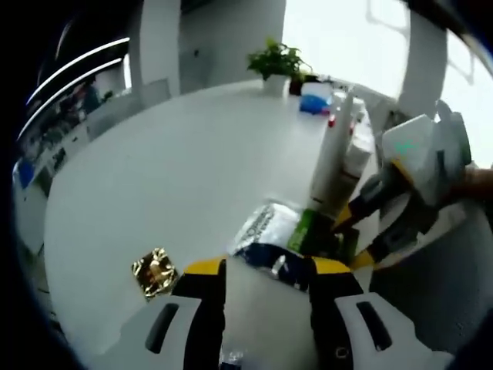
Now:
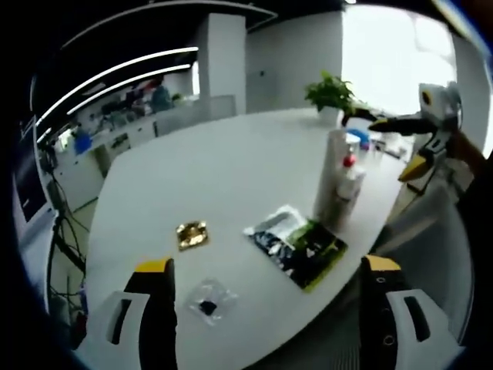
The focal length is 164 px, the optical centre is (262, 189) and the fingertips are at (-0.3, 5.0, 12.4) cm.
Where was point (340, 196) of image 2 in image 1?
[350, 175]
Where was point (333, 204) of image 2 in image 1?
[338, 186]
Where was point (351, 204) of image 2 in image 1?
[358, 180]
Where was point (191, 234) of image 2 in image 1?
[153, 274]
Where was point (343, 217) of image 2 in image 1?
[348, 199]
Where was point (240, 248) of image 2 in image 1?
[231, 275]
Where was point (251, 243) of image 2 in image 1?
[241, 263]
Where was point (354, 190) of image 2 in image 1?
[364, 163]
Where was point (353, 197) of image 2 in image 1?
[362, 172]
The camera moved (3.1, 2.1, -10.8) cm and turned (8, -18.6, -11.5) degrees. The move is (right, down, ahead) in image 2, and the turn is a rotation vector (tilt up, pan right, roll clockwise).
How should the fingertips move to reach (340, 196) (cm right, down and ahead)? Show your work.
Match in image 1: (350, 175)
Lens distortion: large, but it mostly cancels out here
Corrected for the turn = (350, 175) rotated by (-8, 18.6, 11.5) degrees = (436, 227)
Shift in x = 436 - 340 = 96 px
Pixels from centre = 436 - 262 = 174 px
Depth = (focal length · move right - pixels from centre · move ahead) / shift = (164 · 3.1 - 174 · (-10.8)) / 96 = (508.4 - (-1879.2)) / 96 = 2387.6 / 96 = 24.9 cm
Right of the camera ≈ 12.9 cm
Down from the camera ≈ 1.2 cm
From the fingertips = (right, down, depth) - fingertips = (12.9, 1.2, 24.9) - (-0.3, 5.0, 12.4) = (13.2, -3.8, 12.5) cm
Between the fingers? no
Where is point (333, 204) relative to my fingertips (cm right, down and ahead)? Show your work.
Match in image 1: (338, 186)
Lens distortion: small
Corrected for the turn = (338, 186) rotated by (-8, 18.6, 11.5) degrees = (415, 237)
Shift in x = 415 - 333 = 82 px
Pixels from centre = 415 - 262 = 153 px
Depth = (focal length · move right - pixels from centre · move ahead) / shift = (164 · 3.1 - 153 · (-10.8)) / 82 = (508.4 - (-1652.4)) / 82 = 2160.8 / 82 = 26.4 cm
Right of the camera ≈ 12.1 cm
Down from the camera ≈ 2.5 cm
From the fingertips = (right, down, depth) - fingertips = (12.1, 2.5, 26.4) - (-0.3, 5.0, 12.4) = (12.4, -2.5, 14.0) cm
Between the fingers? no
